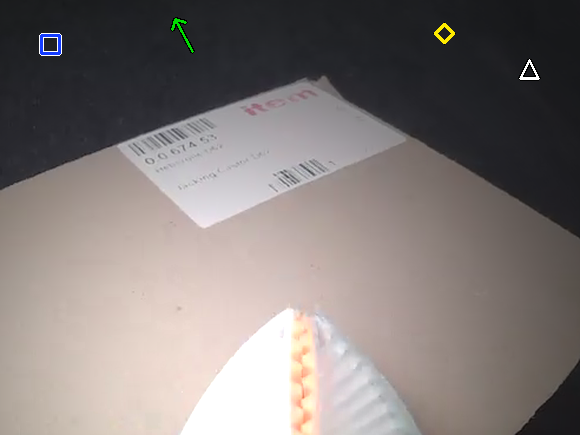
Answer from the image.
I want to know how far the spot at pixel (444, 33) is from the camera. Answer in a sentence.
The range from the camera to the spot at pixel (444, 33) is 41.2 cm.
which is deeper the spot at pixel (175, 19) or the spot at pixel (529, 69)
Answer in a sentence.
Of the pair the spot at pixel (175, 19) and the spot at pixel (529, 69), the one farther out is the spot at pixel (529, 69).
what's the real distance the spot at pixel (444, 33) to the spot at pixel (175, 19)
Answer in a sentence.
Taking depth into account, the spot at pixel (444, 33) and the spot at pixel (175, 19) are 18.3 cm apart.
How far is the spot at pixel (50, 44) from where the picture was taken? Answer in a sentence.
In this image, the depth of the spot at pixel (50, 44) is roughly 30.2 cm.
